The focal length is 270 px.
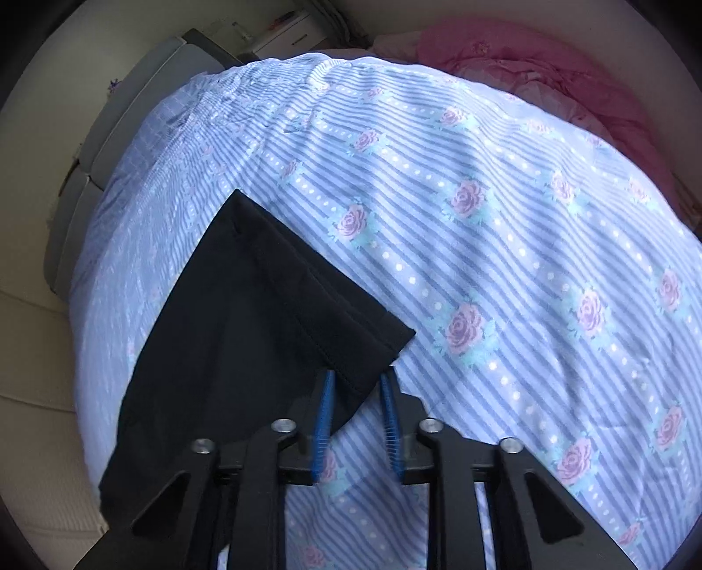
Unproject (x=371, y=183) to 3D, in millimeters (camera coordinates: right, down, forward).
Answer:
(11, -73, 162)

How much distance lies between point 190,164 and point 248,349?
0.352 meters

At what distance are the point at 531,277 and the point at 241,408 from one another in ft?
0.614

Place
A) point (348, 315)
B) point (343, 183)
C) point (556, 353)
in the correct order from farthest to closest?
point (343, 183) → point (348, 315) → point (556, 353)

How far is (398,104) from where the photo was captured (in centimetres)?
17.5

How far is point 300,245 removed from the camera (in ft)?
0.542

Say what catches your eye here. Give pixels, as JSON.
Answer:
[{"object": "pink blanket", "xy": [548, 74]}]

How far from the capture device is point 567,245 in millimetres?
106

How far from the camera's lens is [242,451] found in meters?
0.068

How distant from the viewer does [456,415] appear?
0.109 m

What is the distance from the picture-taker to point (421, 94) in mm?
169

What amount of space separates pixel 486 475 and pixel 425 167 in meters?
0.162

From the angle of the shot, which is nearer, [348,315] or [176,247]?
[348,315]

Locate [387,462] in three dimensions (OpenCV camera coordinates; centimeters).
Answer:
(1.6, 8.2, 11.6)

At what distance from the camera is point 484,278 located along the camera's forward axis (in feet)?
0.398

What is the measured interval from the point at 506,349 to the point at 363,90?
24.3 centimetres

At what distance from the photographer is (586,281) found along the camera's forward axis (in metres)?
0.097

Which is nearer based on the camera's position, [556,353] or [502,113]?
[556,353]
